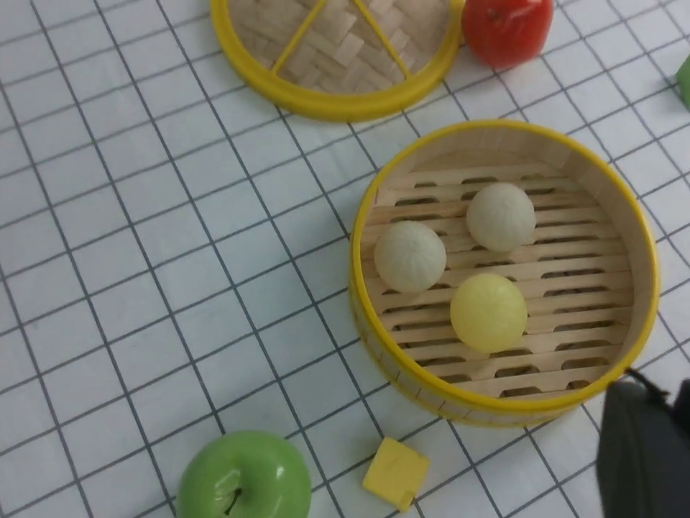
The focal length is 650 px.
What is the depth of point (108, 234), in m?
0.499
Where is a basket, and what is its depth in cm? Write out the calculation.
Pixel: (646, 237)
Opposite edges: (349, 273), (658, 273)
Apparent size = 658 - 349 = 309 px
Real size ≈ 22.1 cm
Distance = focal length × real size / apparent size = 650 × 22.1 / 309 = 46.5 cm
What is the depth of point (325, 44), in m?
0.548
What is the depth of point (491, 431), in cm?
47.2
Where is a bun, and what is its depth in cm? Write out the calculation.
Pixel: (410, 255)
Opposite edges: (385, 231), (433, 284)
Apparent size = √((433 - 385)² + (284 - 231)²) = 72 px
Real size ≈ 5.1 cm
Distance = focal length × real size / apparent size = 650 × 5.1 / 72 = 46.0 cm
